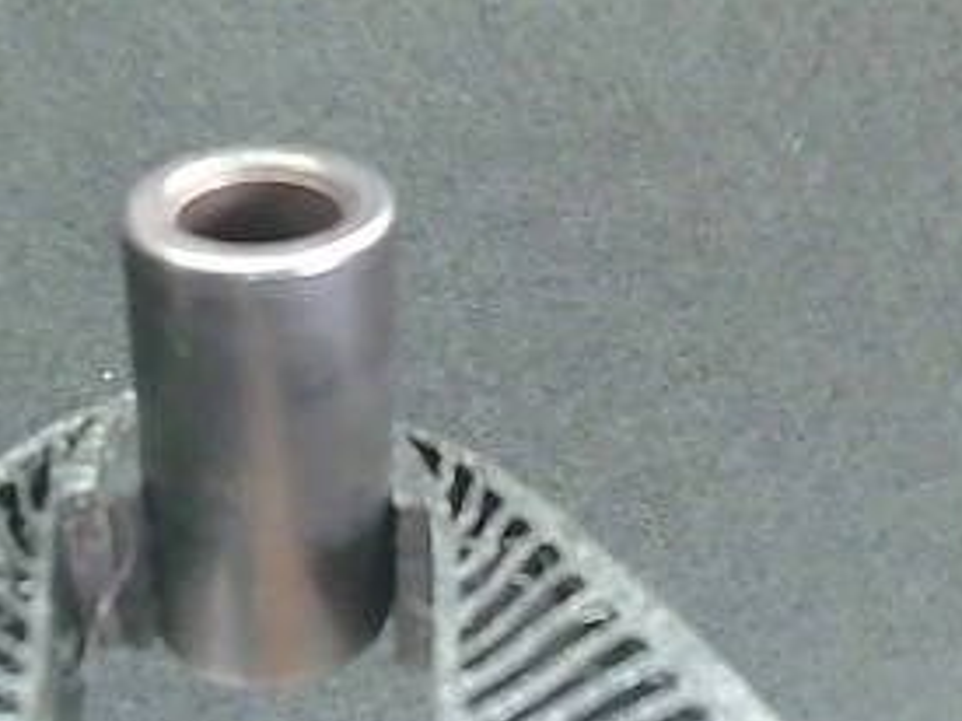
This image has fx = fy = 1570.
Prompt: Ignore everything else; how wide is the grey sleeve?
(1) 19 mm (2) 79 mm (3) 49 mm (4) 31 mm
Response: (1)

Prompt: Depth of the grey sleeve from the viewer?
(1) 112 mm (2) 205 mm
Response: (1)

Prompt: How long is it, the grey sleeve?
(1) 42 mm (2) 17 mm (3) 27 mm (4) 66 mm
Response: (1)

